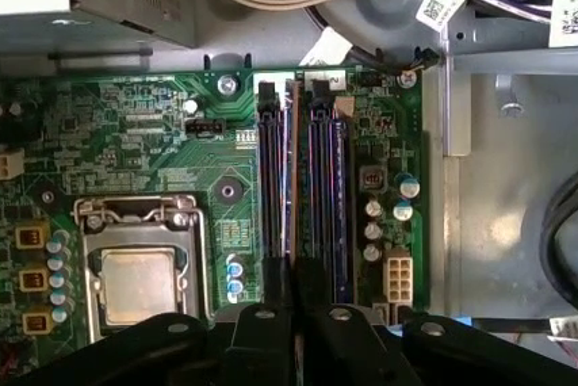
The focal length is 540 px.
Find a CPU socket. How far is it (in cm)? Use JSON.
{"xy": [144, 243], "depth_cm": 21.8}
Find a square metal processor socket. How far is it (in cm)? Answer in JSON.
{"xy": [141, 290], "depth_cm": 22.0}
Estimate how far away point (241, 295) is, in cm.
22.4
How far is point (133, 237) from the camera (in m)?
0.22
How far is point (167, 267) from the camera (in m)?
0.22
